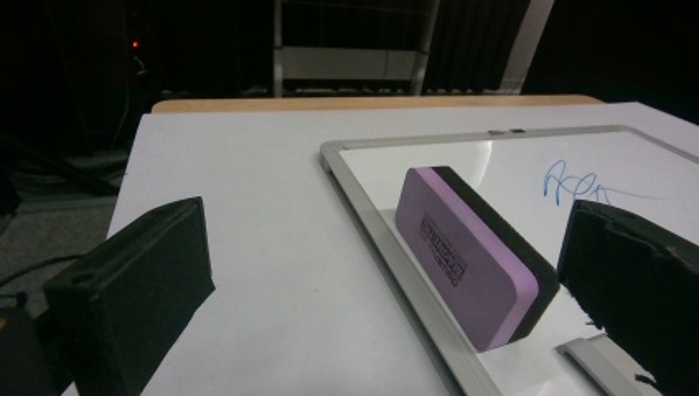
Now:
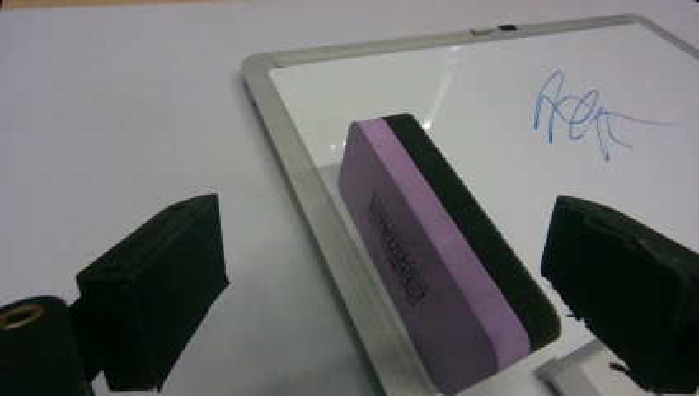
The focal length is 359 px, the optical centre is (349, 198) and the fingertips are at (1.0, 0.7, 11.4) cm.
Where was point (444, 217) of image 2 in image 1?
[474, 217]
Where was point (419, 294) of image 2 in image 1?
[460, 273]
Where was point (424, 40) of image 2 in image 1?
[452, 137]
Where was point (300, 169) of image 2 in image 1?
[366, 210]
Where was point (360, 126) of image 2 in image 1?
[415, 170]
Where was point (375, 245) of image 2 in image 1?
[425, 252]
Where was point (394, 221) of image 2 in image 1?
[440, 227]
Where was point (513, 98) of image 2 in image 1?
[525, 175]
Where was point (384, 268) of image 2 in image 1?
[433, 267]
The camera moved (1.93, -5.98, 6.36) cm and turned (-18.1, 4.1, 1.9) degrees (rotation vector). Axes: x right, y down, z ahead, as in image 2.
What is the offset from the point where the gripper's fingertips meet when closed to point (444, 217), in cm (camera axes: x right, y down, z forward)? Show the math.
Same point in image 1: (474, 217)
Lens distortion: small
With the camera's turn undone = (474, 217) rotated by (18.1, -4.1, -1.9) degrees = (448, 98)
Disparity in y = 98 - 217 = -119 px
Pixels from centre = 98 - 198 = -100 px
Depth = (focal length * move down - pixels from centre * move ahead) / disparity = (359 * (-5.98) - (-100) * 6.36) / (-119) = (-2146.82 - (-636)) / (-119) = -1510.82 / (-119) = 12.7 cm
Right of the camera = (x - centre x) * depth / focal length = (444 - 349) * 12.7 / 359 = 3.4 cm
Down from the camera = (y - centre y) * depth / focal length = (217 - 198) * 12.7 / 359 = 0.7 cm
From the fingertips = (right, down, depth) - fingertips = (3.4, 0.7, 12.7) - (1.0, 0.7, 11.4) = (2.4, 0.0, 1.3) cm
Between the fingers? maybe
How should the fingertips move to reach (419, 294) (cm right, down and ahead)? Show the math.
Same point in image 1: (460, 273)
Lens distortion: small
With the camera's turn undone = (460, 273) rotated by (18.1, -4.1, -1.9) degrees = (431, 155)
Disparity in y = 155 - 294 = -139 px
Pixels from centre = 155 - 198 = -43 px
Depth = (focal length * move down - pixels from centre * move ahead) / disparity = (359 * (-5.98) - (-43) * 6.36) / (-139) = (-2146.82 - (-273.48)) / (-139) = -1873.34 / (-139) = 13.5 cm
Right of the camera = (x - centre x) * depth / focal length = (419 - 349) * 13.5 / 359 = 2.6 cm
Down from the camera = (y - centre y) * depth / focal length = (294 - 198) * 13.5 / 359 = 3.6 cm
From the fingertips = (right, down, depth) - fingertips = (2.6, 3.6, 13.5) - (1.0, 0.7, 11.4) = (1.6, 2.9, 2.1) cm
Between the fingers? no
